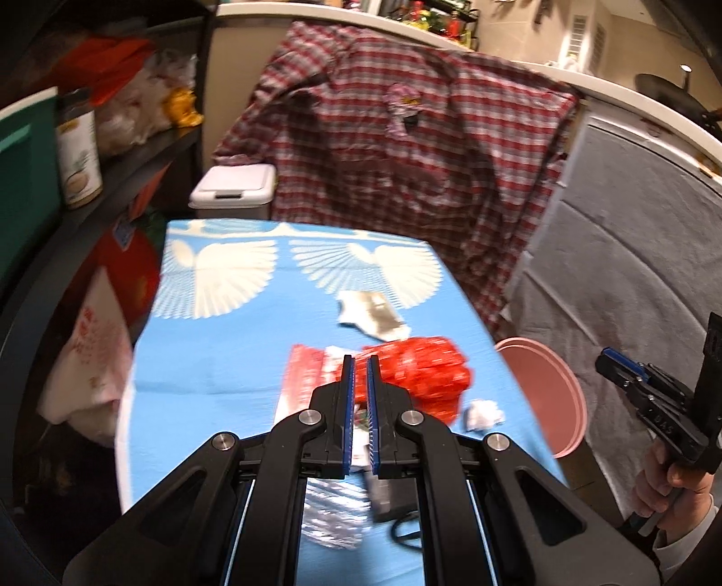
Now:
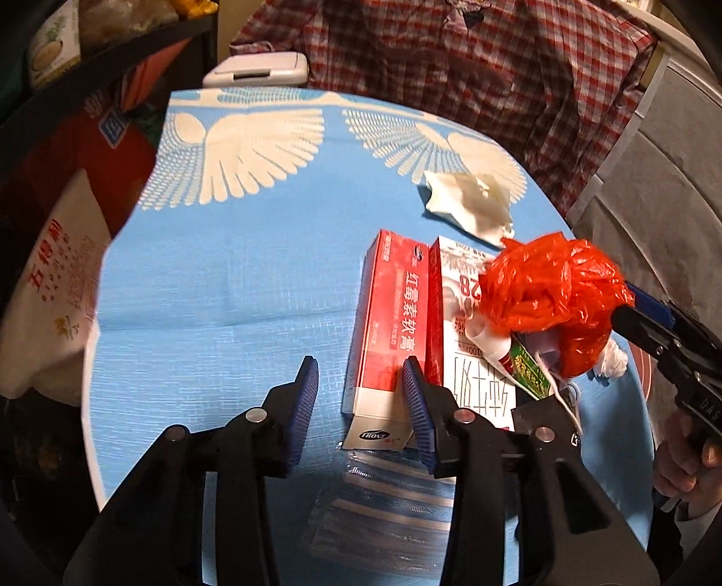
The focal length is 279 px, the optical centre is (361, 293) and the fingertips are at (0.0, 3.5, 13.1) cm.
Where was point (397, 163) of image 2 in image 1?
[327, 283]
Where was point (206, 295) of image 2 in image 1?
[197, 376]
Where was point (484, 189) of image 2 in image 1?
[379, 303]
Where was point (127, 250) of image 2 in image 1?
[149, 345]
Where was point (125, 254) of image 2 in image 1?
[147, 347]
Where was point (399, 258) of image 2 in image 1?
[302, 360]
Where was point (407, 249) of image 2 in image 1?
[308, 355]
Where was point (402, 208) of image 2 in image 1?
[324, 319]
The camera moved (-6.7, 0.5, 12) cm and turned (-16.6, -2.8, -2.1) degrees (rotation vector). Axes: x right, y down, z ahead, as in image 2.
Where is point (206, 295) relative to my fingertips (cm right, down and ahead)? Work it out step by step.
Same point in image 1: (197, 376)
Lens distortion: too large to triangulate
Depth by eye ≈ 14.6 cm
Right of the camera ≈ -9.2 cm
Down from the camera ≈ 0.1 cm
From the fingertips = (right, down, depth) - fingertips = (-9.2, 0.1, 14.6) - (0.0, 3.5, 13.1) = (-9.2, -3.4, 1.5) cm
Between the fingers? no
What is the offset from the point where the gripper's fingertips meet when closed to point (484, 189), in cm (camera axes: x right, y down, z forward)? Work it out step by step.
Same point in image 1: (379, 303)
Lens distortion: too large to triangulate
Depth by eye ≈ 21.5 cm
Right of the camera ≈ 10.8 cm
Down from the camera ≈ -9.2 cm
From the fingertips = (right, down, depth) - fingertips = (10.8, -9.2, 21.5) - (0.0, 3.5, 13.1) = (10.8, -12.7, 8.4) cm
Between the fingers? no
